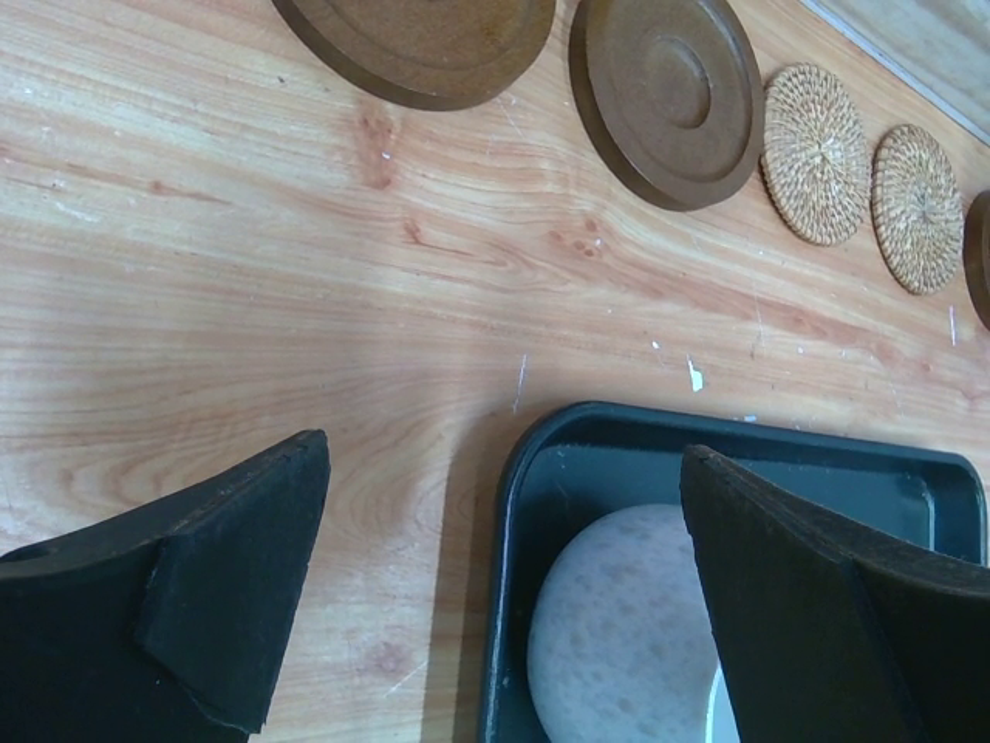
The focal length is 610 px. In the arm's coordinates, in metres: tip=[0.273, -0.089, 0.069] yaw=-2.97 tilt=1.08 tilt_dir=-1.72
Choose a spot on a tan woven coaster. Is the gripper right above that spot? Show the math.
Tan woven coaster: at (815, 155)
Where the gripper would land: (410, 449)
Error right in the picture ≈ 0.216 m
Error up in the picture ≈ 0.157 m
Picture right, in the arm's axes = (cos(yaw), sin(yaw)) = (cos(-2.97), sin(-2.97)) = (-0.985, -0.171)
Picture up, in the arm's axes = (-sin(yaw), cos(yaw)) = (0.171, -0.985)
Move = error right × picture right + error up × picture up = 0.216 × (-0.985, -0.171) + 0.157 × (0.171, -0.985) = (-0.186, -0.192) m
New position = tip + move = (0.273, -0.089) + (-0.186, -0.192) = (0.087, -0.281) m
Distance to move = √((-0.186)² + (-0.192)²) = 0.267 m
Lined up (within 0.02 m)? 0.267 ≥ 0.02, so no
